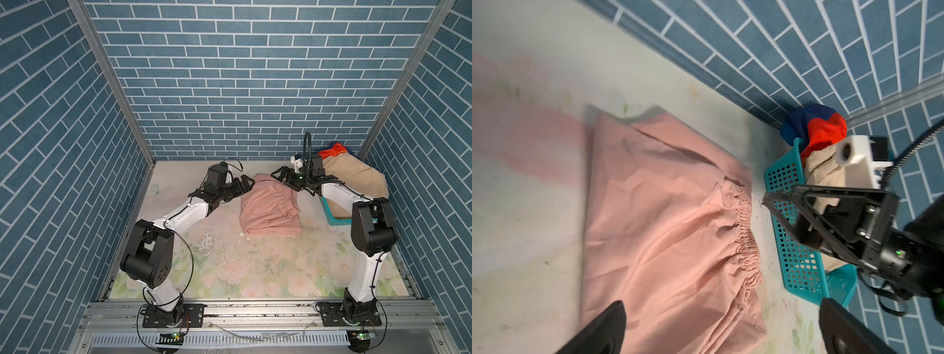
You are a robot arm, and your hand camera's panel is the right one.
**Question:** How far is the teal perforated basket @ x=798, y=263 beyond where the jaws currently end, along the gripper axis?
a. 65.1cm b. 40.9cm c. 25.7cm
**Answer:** c.

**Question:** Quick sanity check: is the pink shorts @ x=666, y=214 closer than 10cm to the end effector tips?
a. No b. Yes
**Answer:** a.

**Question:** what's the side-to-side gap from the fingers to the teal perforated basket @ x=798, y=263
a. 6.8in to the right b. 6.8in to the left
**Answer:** a.

